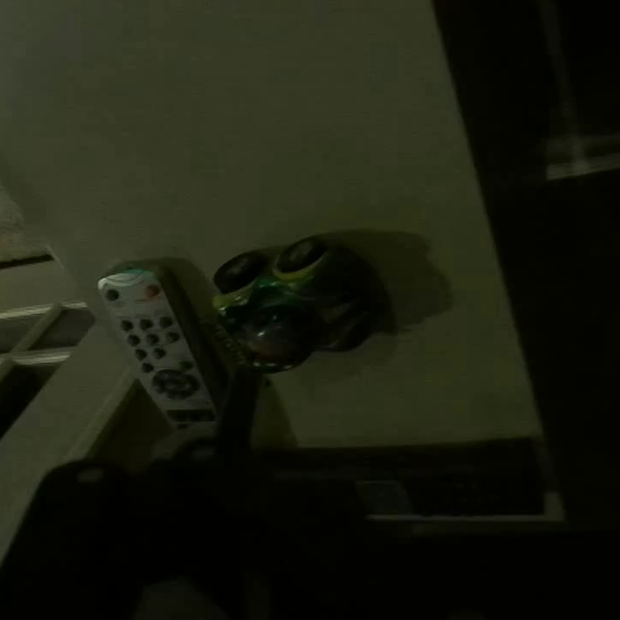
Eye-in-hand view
How much does the remote control measure along its longest side, in m?
=> 0.11
How far away from the viewer does the remote control sit, in m?
=> 0.37
